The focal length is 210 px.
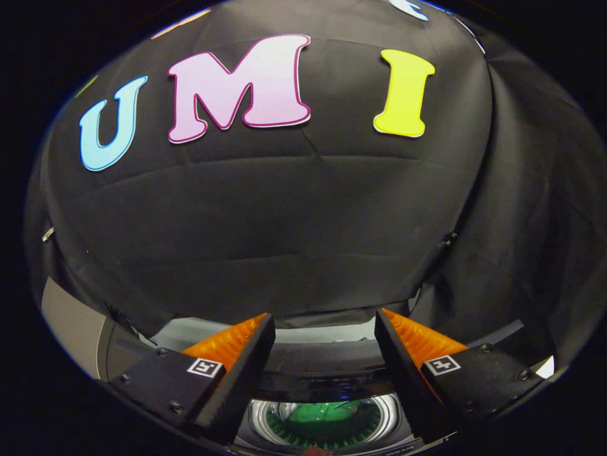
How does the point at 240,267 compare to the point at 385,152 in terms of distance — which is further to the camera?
the point at 240,267

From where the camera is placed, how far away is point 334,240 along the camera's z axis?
0.633m

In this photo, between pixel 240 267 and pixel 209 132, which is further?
pixel 240 267

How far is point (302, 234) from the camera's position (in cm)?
61.1

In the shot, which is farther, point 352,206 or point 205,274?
point 205,274

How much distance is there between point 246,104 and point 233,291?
0.712 m

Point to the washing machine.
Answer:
(322, 380)

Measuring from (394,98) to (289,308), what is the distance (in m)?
0.932

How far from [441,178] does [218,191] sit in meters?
0.650

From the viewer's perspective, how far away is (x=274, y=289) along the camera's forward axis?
2.444 ft

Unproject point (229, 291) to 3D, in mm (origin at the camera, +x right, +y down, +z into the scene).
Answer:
(-293, 278, 740)

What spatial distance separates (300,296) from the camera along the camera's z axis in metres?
0.782

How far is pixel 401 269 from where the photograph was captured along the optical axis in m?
0.746

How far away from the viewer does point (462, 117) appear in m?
0.391

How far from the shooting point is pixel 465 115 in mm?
385

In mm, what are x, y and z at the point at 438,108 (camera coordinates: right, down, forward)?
(355, -389, 386)

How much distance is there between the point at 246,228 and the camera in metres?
0.583

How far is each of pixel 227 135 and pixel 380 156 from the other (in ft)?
1.271
